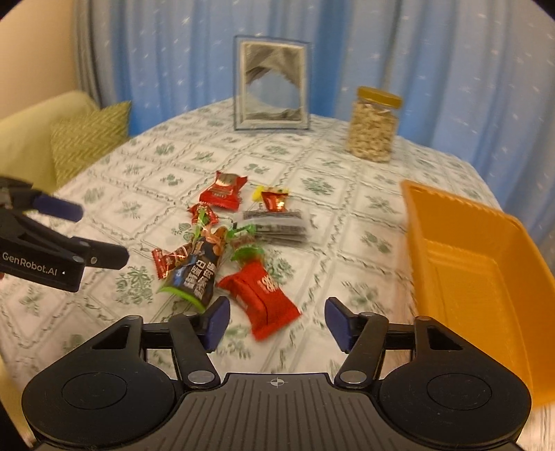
Prompt: Find the distance between the larger folded red packet located at 260,295 and the shallow orange plastic tray located at 486,277.
Response: 292 millimeters

Prompt: Find the distance between point 292,58 and point 132,340.
Response: 592 millimeters

Prompt: Find the distance between point 167,146 and point 256,102.
Response: 205 millimeters

